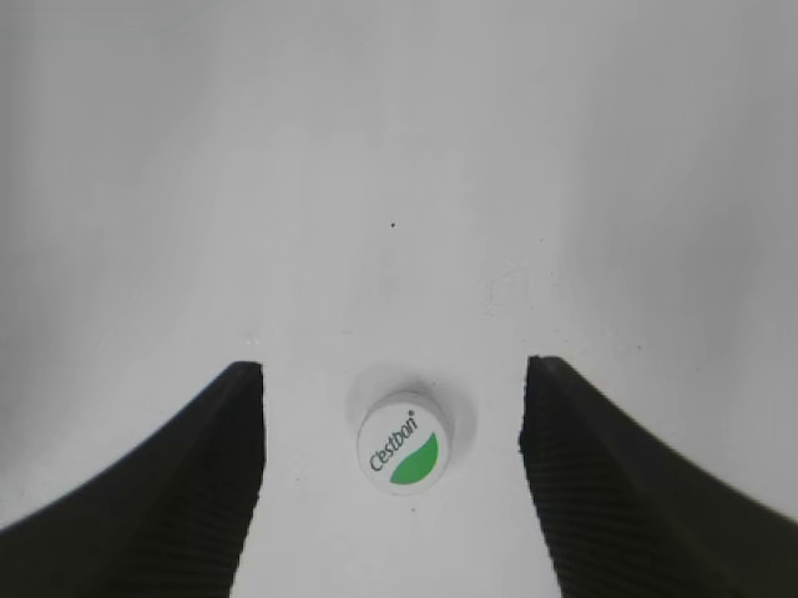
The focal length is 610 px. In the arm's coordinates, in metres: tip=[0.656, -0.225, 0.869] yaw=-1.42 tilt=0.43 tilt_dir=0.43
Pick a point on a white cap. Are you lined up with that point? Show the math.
White cap: at (403, 439)
Going straight down, the gripper lands at: (423, 348)
Error right in the picture ≈ -0.006 m
Error up in the picture ≈ -0.028 m
Picture right, in the arm's axes = (cos(yaw), sin(yaw)) = (cos(-1.42), sin(-1.42)) = (0.150, -0.989)
Picture up, in the arm's axes = (-sin(yaw), cos(yaw)) = (0.989, 0.150)
Move = error right × picture right + error up × picture up = -0.006 × (0.150, -0.989) + (-0.028) × (0.989, 0.150) = (-0.029, 0.002) m
Goal = tip + move = (0.656, -0.225) + (-0.029, 0.002) = (0.627, -0.223) m
Length of the move = √((-0.029)² + 0.002²) = 0.029 m
Lined up (within 0.02 m)? 0.029 ≥ 0.02, so no
